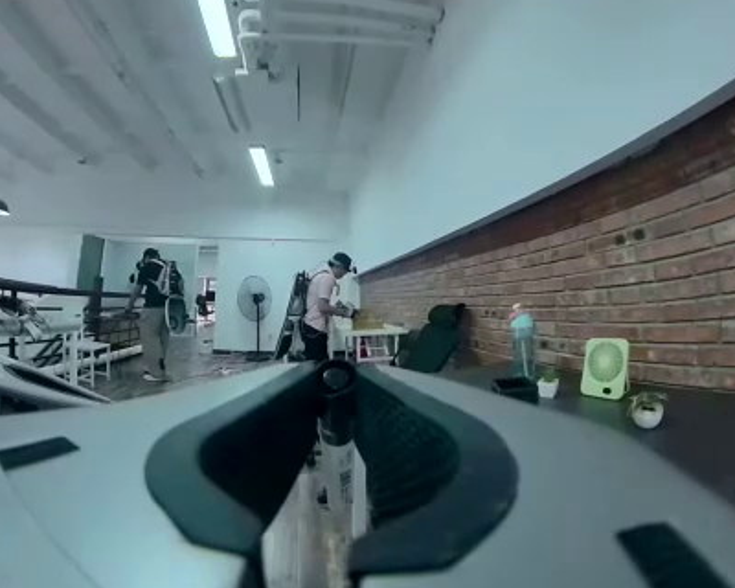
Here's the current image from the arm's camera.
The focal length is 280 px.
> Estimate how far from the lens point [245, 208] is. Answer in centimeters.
Depth: 493.7 cm.
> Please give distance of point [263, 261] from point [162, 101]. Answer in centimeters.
Straight line: 321.1 cm.
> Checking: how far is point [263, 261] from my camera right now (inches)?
Its depth is about 198.3 in.
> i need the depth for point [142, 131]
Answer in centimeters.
305.0 cm, roughly.
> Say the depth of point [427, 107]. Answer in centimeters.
Point [427, 107] sits about 168.8 cm away.
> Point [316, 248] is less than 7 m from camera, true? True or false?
True.
